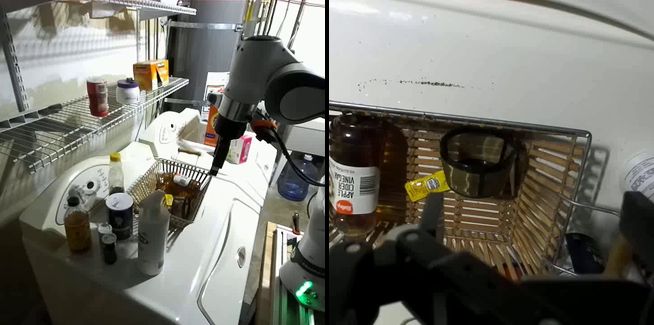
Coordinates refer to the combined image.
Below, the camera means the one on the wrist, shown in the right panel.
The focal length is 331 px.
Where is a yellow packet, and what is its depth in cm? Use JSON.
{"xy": [426, 186], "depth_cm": 46.6}
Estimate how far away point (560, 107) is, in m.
0.411
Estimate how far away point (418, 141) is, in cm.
44.6
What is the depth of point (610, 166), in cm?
44.5
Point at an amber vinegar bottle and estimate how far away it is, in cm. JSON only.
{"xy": [354, 189], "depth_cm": 41.6}
